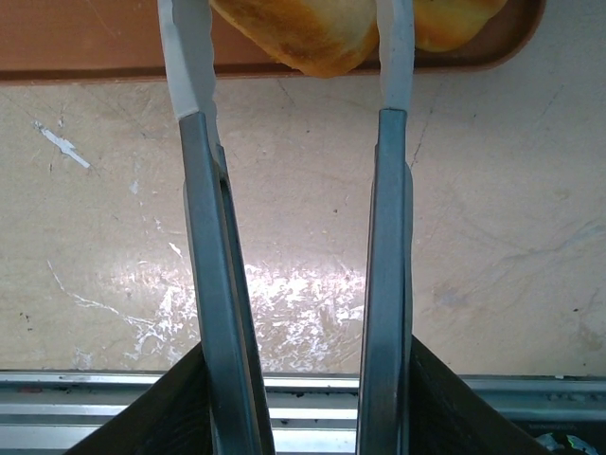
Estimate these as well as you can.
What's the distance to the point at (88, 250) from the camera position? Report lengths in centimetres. 23.2 centimetres from the camera.
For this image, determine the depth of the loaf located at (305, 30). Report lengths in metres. 0.167 metres, roughly.
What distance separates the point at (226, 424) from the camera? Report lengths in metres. Maybe 0.076 metres.
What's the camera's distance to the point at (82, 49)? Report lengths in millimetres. I'd say 201 millimetres.
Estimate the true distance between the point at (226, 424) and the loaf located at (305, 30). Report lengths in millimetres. They're about 159 millimetres apart.
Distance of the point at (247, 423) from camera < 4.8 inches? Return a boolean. true
